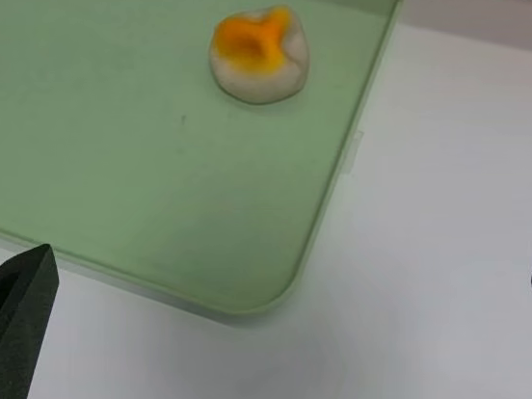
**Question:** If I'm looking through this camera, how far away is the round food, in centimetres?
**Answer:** 35.9 cm.

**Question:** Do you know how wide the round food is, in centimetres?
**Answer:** 5.9 cm.

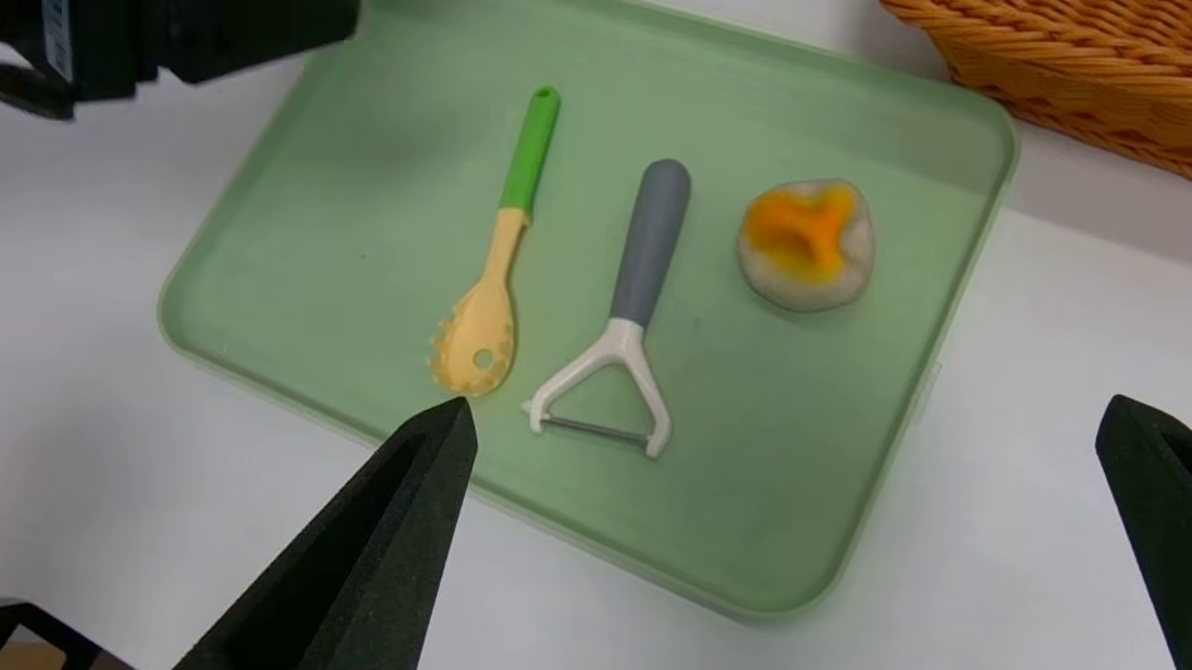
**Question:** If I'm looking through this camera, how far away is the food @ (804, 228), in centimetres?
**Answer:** 34.0 cm.

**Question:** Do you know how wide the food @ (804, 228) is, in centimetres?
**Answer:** 5.9 cm.

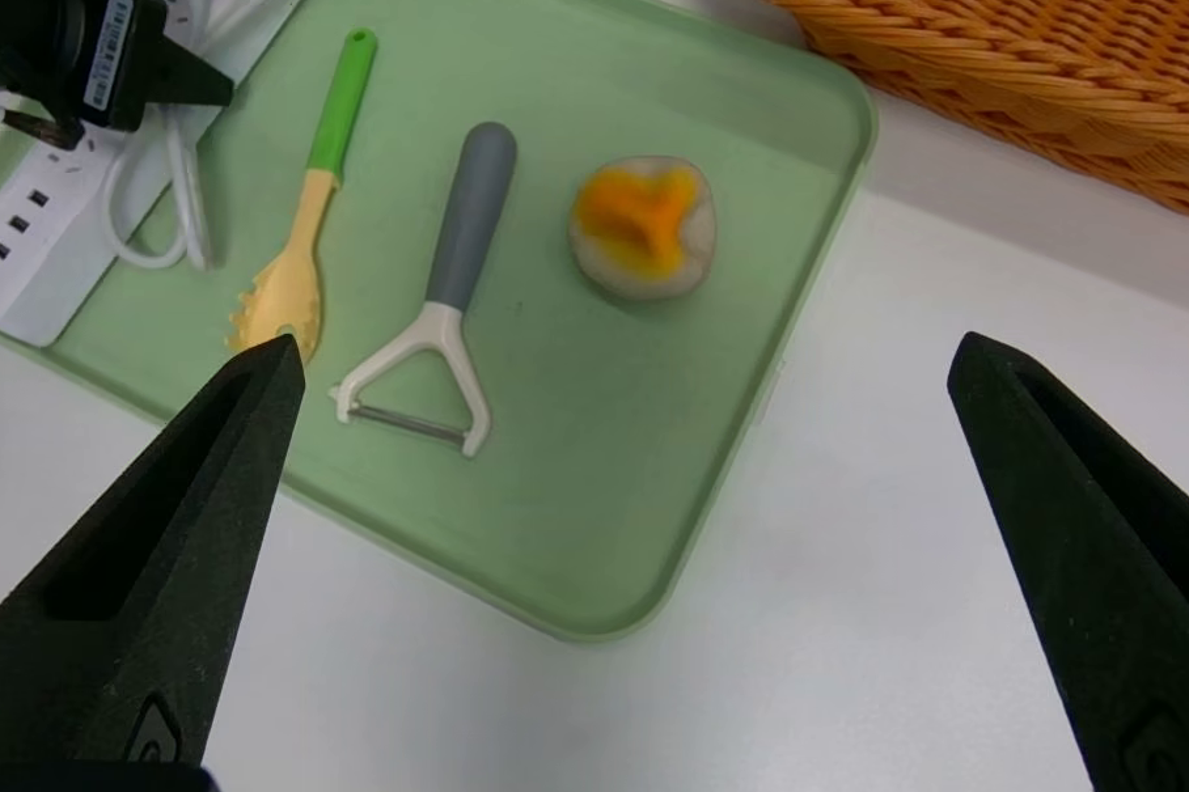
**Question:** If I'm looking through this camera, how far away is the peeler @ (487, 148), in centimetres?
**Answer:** 36.5 cm.

